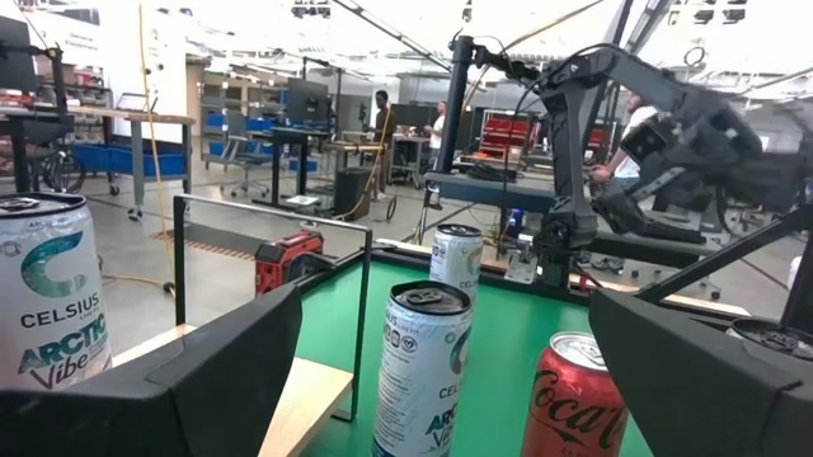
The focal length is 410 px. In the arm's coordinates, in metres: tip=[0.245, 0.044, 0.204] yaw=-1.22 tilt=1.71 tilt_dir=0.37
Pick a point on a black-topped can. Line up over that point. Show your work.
Black-topped can: pixel (427, 325)
Where the gripper would land: below the picture
Gap right in the picture ≈ 0.007 m
Gap up in the picture ≈ 0.127 m
Picture right, in the arm's axes = (cos(yaw), sin(yaw)) = (cos(-1.22), sin(-1.22)) = (0.344, -0.939)
Picture up, in the arm's axes = (-sin(yaw), cos(yaw)) = (0.939, 0.344)
Move = gap right × picture right + gap up × picture up = 0.007 × (0.344, -0.939) + 0.127 × (0.939, 0.344) = (0.122, 0.037) m
Goal = tip + move = (0.245, 0.044) + (0.122, 0.037) = (0.367, 0.081) m
Distance to move = √(0.122² + 0.037²) = 0.127 m
Lined up already (within 0.02 m)? 0.127 ≥ 0.02, so no
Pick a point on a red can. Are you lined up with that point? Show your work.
Red can: pixel (577, 411)
Where the gripper would land: below the picture
Gap right in the picture ≈ 0.112 m
Gap up in the picture ≈ 0.132 m
Picture right, in the arm's axes = (cos(yaw), sin(yaw)) = (cos(-1.22), sin(-1.22)) = (0.344, -0.939)
Picture up, in the arm's axes = (-sin(yaw), cos(yaw)) = (0.939, 0.344)
Move = gap right × picture right + gap up × picture up = 0.112 × (0.344, -0.939) + 0.132 × (0.939, 0.344) = (0.162, -0.060) m
Goal = tip + move = (0.245, 0.044) + (0.162, -0.060) = (0.407, -0.016) m
Distance to move = √(0.162² + (-0.060)²) = 0.173 m
Lined up (within 0.02 m)? 0.173 ≥ 0.02, so no
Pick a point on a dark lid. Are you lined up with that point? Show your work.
Dark lid: pixel (430, 297)
Where the gripper would land: below the picture
Gap right in the picture ≈ 0.009 m
Gap up in the picture ≈ 0.150 m
Picture right, in the arm's axes = (cos(yaw), sin(yaw)) = (cos(-1.22), sin(-1.22)) = (0.344, -0.939)
Picture up, in the arm's axes = (-sin(yaw), cos(yaw)) = (0.939, 0.344)
Move = gap right × picture right + gap up × picture up = 0.009 × (0.344, -0.939) + 0.150 × (0.939, 0.344) = (0.144, 0.043) m
Goal = tip + move = (0.245, 0.044) + (0.144, 0.043) = (0.389, 0.087) m
Distance to move = √(0.144² + 0.043²) = 0.150 m
Lined up (within 0.02 m)? 0.150 ≥ 0.02, so no
